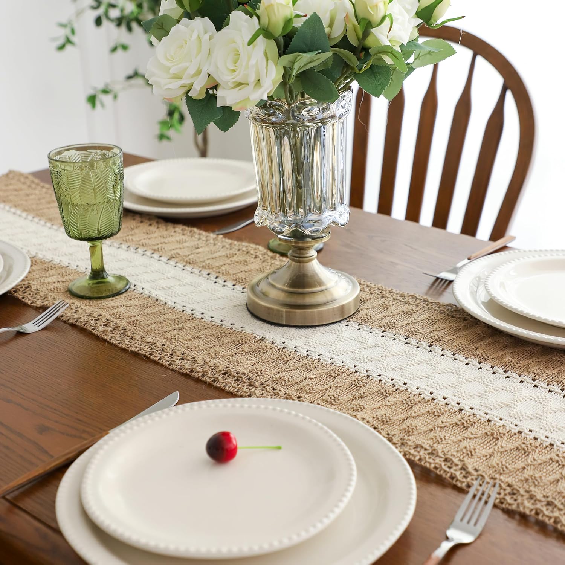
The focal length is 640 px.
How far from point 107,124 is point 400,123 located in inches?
89.0

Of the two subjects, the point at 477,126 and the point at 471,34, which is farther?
the point at 477,126

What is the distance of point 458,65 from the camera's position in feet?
6.84

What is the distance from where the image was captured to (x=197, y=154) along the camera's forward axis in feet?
11.1

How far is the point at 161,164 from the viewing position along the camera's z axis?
4.86 ft

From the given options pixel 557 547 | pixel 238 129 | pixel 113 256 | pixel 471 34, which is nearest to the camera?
pixel 557 547

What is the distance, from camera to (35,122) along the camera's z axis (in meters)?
3.07

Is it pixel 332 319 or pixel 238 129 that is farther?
pixel 238 129

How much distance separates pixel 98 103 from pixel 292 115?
275cm

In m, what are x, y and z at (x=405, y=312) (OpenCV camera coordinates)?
(0.17, 0.04, 0.90)

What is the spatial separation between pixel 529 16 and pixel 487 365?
150cm

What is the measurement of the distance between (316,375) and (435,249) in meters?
0.46

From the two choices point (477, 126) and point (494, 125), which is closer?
point (494, 125)

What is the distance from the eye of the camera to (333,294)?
2.91 feet

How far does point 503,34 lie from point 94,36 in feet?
6.80

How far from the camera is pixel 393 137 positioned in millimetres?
1546

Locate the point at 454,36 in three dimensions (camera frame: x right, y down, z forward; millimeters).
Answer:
(382, -546, 1421)

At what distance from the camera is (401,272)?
1.03 m

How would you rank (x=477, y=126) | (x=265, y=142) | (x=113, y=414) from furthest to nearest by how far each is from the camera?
(x=477, y=126) > (x=265, y=142) > (x=113, y=414)

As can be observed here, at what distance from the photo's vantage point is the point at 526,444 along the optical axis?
0.62m

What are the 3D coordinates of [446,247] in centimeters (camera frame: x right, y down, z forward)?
(29, -6, 112)

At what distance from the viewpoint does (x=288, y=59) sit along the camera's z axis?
2.22 ft

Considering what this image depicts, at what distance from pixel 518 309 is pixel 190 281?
488 mm
